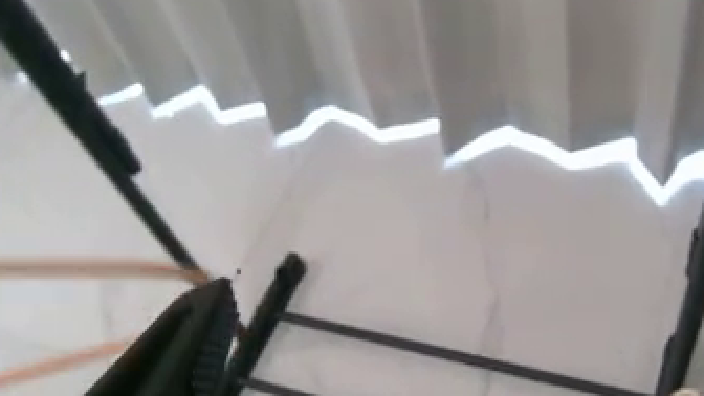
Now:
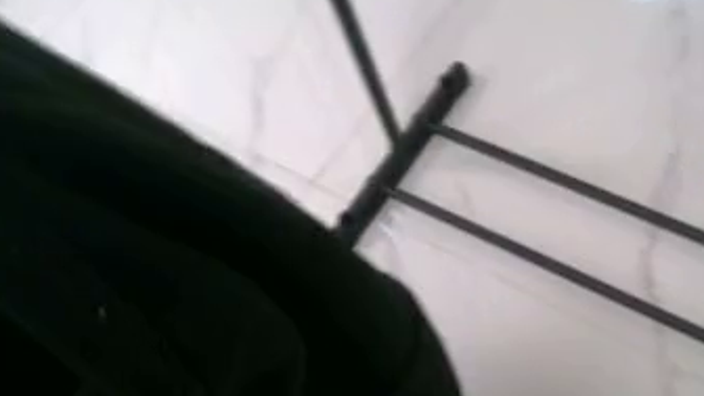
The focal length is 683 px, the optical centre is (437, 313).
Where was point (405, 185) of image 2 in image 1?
[257, 373]
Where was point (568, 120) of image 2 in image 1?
[398, 288]
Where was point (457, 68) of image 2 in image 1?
[292, 258]
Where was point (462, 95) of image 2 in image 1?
[300, 282]
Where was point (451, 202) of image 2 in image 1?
[302, 382]
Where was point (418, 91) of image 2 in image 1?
[259, 285]
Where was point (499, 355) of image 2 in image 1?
out of view
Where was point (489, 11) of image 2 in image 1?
[315, 204]
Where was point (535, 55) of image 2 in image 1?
[361, 236]
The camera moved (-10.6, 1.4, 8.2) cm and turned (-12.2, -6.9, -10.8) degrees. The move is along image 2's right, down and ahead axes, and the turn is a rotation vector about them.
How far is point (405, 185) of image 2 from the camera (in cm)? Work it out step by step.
In image 1: (257, 373)
Lens distortion: small
Corrected for the turn = (257, 373) rotated by (12.2, 6.9, 10.8) degrees = (347, 201)
Shift in x = 347 - 405 = -58 px
Pixels from centre = 347 - 437 = -90 px
Depth = (focal length * move right - pixels from centre * move ahead) / shift = (683 * (-10.6) - (-90) * 8.2) / (-58) = (-7239.8 - (-738)) / (-58) = -6501.8 / (-58) = 112.1 cm
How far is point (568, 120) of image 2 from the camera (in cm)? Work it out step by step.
In image 1: (398, 288)
Lens distortion: small
Corrected for the turn = (398, 288) rotated by (12.2, 6.9, 10.8) degrees = (500, 140)
Shift in x = 500 - 568 = -68 px
Pixels from centre = 500 - 437 = 63 px
Depth = (focal length * move right - pixels from centre * move ahead) / shift = (683 * (-10.6) - 63 * 8.2) / (-68) = (-7239.8 - 516.6) / (-68) = -7756.4 / (-68) = 114.1 cm
